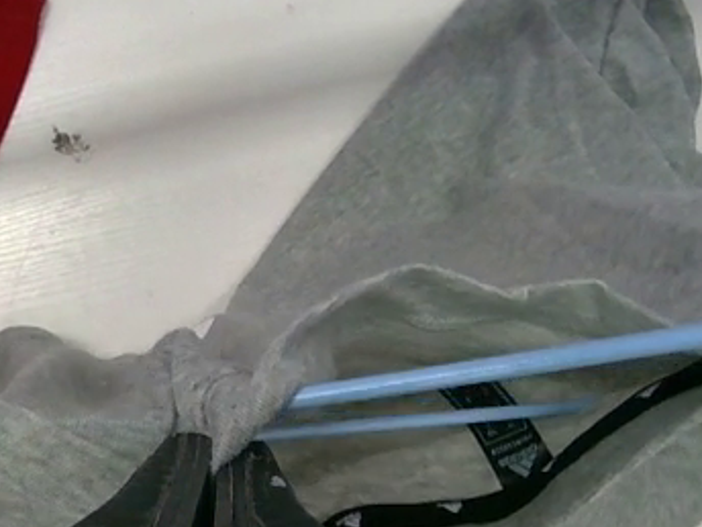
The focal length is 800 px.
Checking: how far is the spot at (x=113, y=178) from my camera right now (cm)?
about 41.9 cm
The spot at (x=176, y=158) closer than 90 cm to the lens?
yes
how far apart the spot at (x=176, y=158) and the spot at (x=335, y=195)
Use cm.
about 8.7 cm
